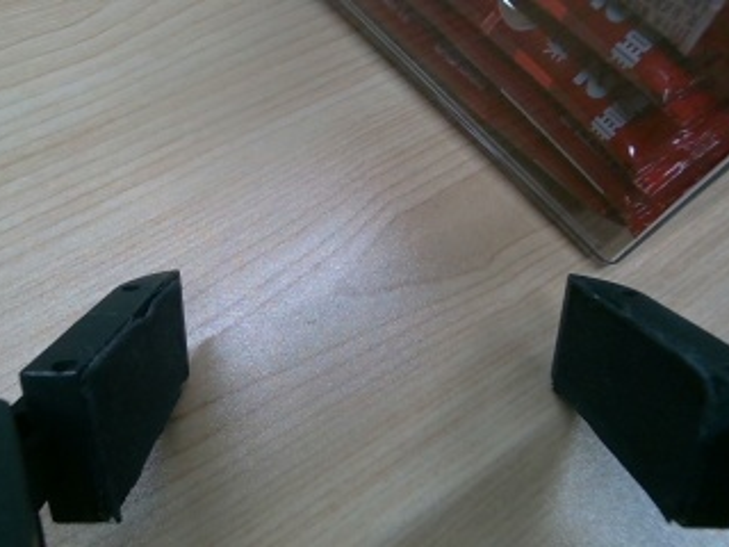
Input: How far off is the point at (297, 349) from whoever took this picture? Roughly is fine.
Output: 5 inches.
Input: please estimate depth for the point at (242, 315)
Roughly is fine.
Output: 5 inches.
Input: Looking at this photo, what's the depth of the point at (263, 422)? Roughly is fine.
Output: 4 inches.
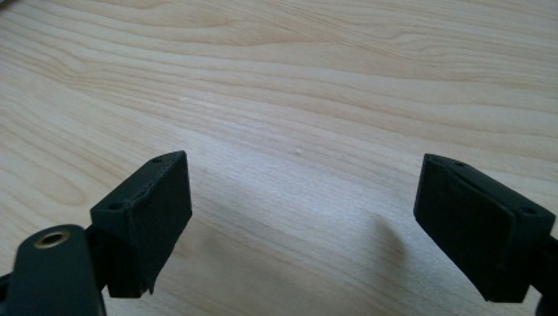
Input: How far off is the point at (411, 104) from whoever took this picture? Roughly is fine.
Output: 6 inches.
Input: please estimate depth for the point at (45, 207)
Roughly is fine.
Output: 5 inches.
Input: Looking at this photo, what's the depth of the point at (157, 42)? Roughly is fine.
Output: 7 inches.
